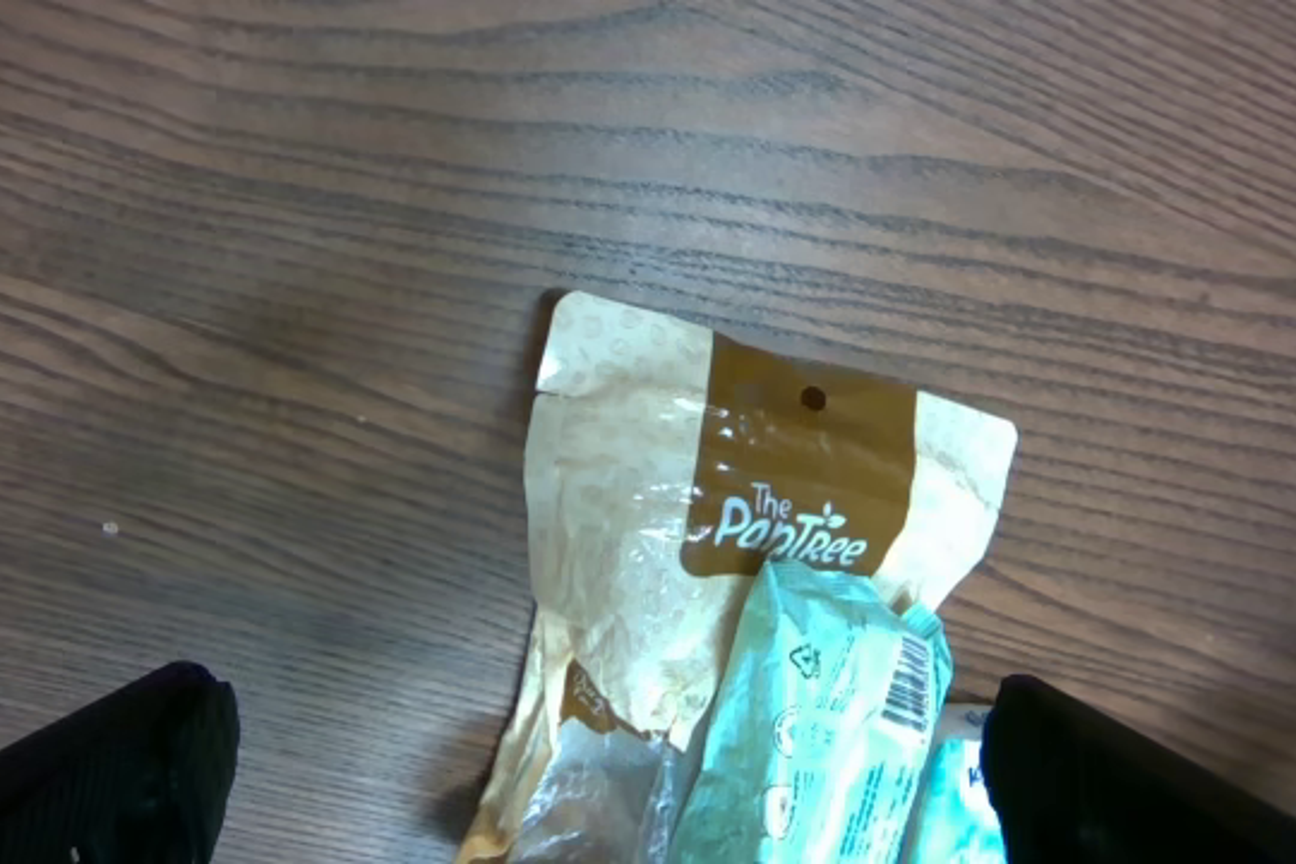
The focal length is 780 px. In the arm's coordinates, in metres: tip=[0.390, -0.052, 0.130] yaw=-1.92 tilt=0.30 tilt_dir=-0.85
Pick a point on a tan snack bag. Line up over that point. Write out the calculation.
Tan snack bag: at (726, 457)
Where the gripper would land: (538, 487)
Offset right in the image: about 0.047 m
Offset up in the image: about 0.008 m
Image right, in the arm's axes = (cos(yaw), sin(yaw)) = (cos(-1.92), sin(-1.92)) = (-0.342, -0.940)
Image up, in the arm's axes = (-sin(yaw), cos(yaw)) = (0.940, -0.342)
Move = offset right * image right + offset up * image up = 0.047 * (-0.342, -0.940) + 0.008 * (0.940, -0.342) = (-0.009, -0.047) m
Target = tip + move = (0.390, -0.052) + (-0.009, -0.047) = (0.381, -0.099) m
Length of the move = sqrt((-0.009)^2 + (-0.047)^2) = 0.048 m
Lined up before moving (within 0.02 m)? 0.048 >= 0.02, so no
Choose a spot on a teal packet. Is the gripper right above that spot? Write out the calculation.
Teal packet: at (826, 706)
Where the gripper would land: (538, 487)
Offset right in the image: about 0.072 m
Offset up in the image: about -0.055 m
Image right, in the arm's axes = (cos(yaw), sin(yaw)) = (cos(-1.92), sin(-1.92)) = (-0.342, -0.940)
Image up, in the arm's axes = (-sin(yaw), cos(yaw)) = (0.940, -0.342)
Move = offset right * image right + offset up * image up = 0.072 * (-0.342, -0.940) + (-0.055) * (0.940, -0.342) = (-0.076, -0.049) m
Target = tip + move = (0.390, -0.052) + (-0.076, -0.049) = (0.314, -0.101) m
Length of the move = sqrt((-0.076)^2 + (-0.049)^2) = 0.090 m
Lined up (within 0.02 m)? 0.090 >= 0.02, so no
